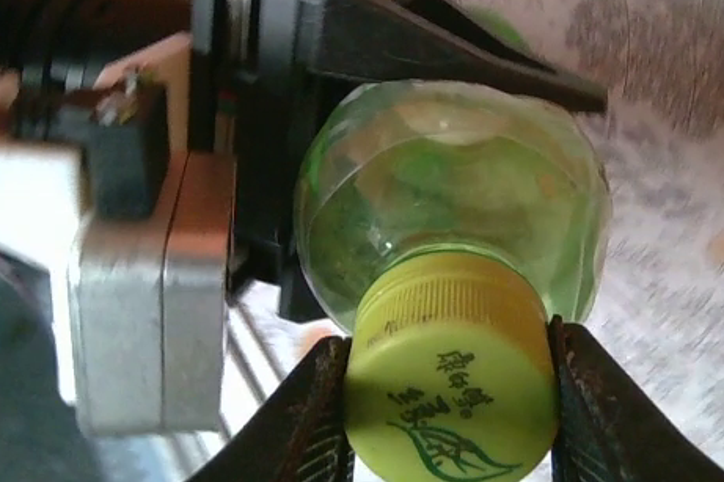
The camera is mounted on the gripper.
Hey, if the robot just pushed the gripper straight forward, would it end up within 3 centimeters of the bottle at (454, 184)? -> yes
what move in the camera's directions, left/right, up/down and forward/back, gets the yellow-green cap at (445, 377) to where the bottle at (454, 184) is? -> right: 0.2 centimeters, up: 2.3 centimeters, forward: 3.3 centimeters
